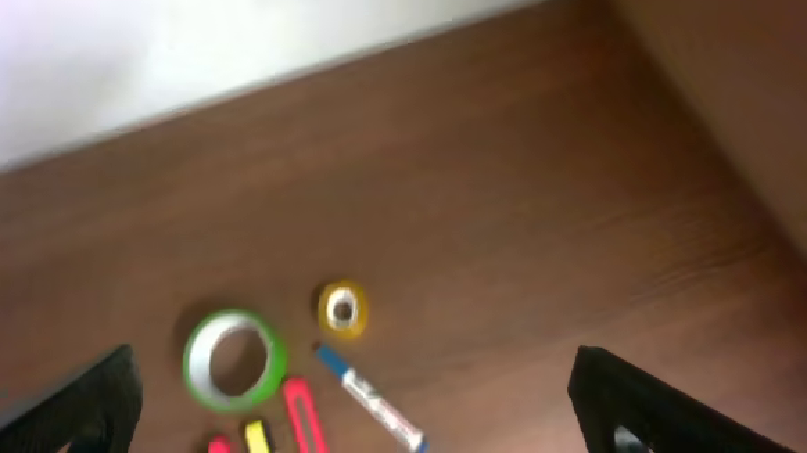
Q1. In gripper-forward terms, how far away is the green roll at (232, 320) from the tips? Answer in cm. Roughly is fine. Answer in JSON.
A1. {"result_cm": 29}

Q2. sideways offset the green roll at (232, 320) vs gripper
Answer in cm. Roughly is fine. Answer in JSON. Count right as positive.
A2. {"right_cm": -13}

